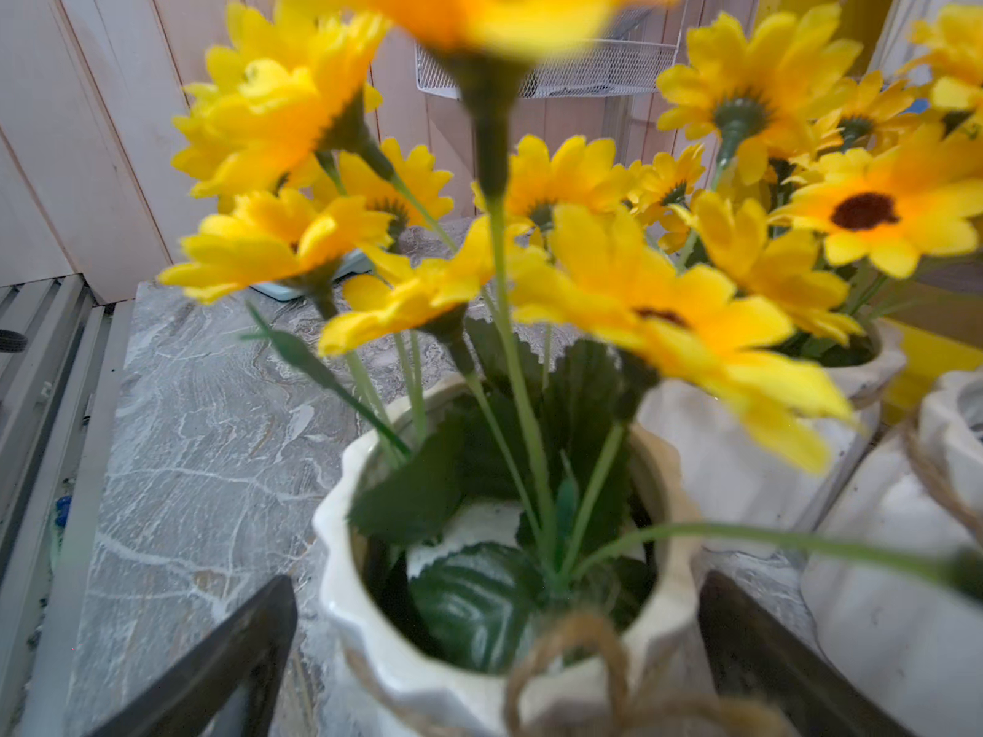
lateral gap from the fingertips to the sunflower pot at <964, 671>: right by 112mm
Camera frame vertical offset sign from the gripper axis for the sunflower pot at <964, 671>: down
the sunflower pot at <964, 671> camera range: 100mm
